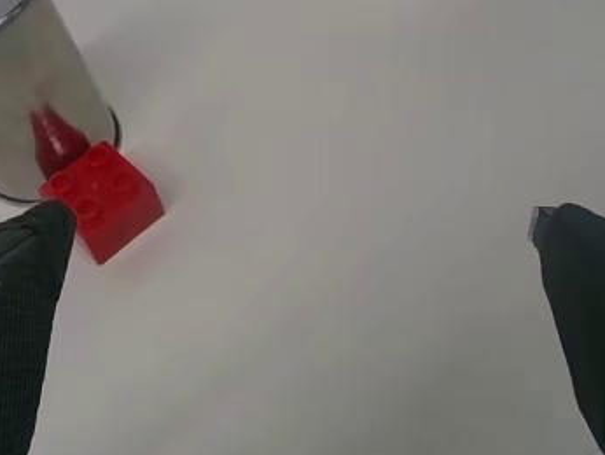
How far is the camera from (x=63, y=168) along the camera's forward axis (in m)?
0.235

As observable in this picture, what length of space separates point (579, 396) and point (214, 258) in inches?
6.24

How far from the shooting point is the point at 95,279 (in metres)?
0.233

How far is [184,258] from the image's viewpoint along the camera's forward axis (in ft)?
0.775

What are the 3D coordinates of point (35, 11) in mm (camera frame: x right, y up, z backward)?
(-84, 68, -205)

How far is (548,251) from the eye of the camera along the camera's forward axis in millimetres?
99

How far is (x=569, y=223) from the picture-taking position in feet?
0.310

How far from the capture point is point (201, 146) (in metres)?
0.261

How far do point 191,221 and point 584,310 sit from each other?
0.172m

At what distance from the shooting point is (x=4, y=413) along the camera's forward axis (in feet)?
0.239

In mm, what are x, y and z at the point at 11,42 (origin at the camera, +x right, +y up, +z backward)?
(-91, 57, -204)

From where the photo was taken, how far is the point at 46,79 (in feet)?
0.725

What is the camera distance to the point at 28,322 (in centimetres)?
8.1

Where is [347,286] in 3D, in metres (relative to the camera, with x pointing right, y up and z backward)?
(0.014, -0.018, -0.225)
